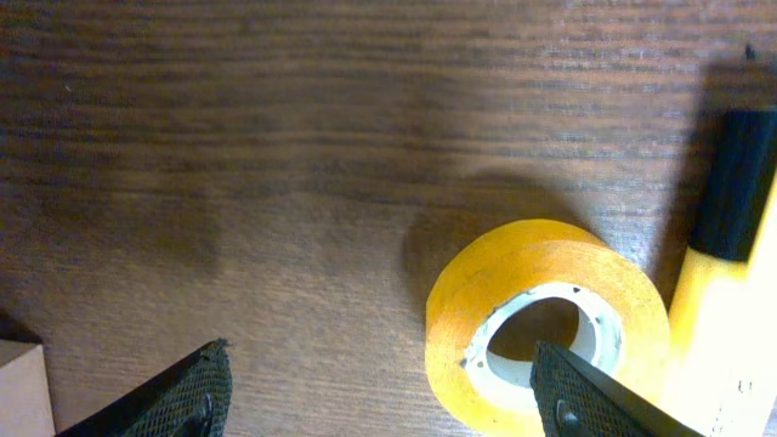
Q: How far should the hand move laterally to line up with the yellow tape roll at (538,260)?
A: right 3.4 centimetres
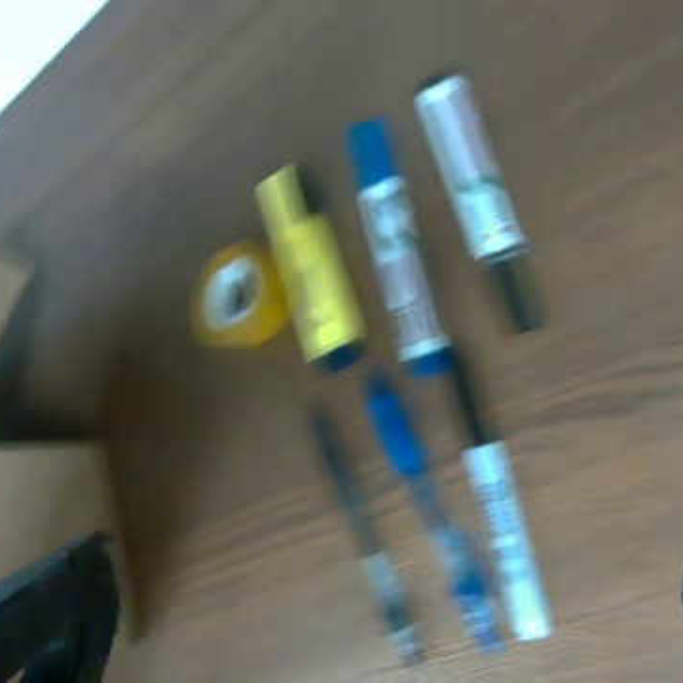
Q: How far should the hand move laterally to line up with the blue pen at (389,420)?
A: left 1.0 centimetres
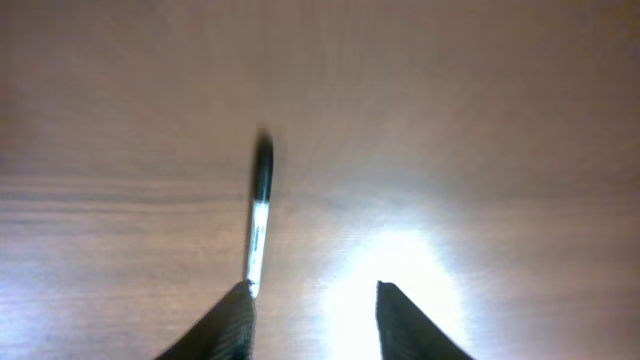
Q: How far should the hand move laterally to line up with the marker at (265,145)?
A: left 4.1 centimetres
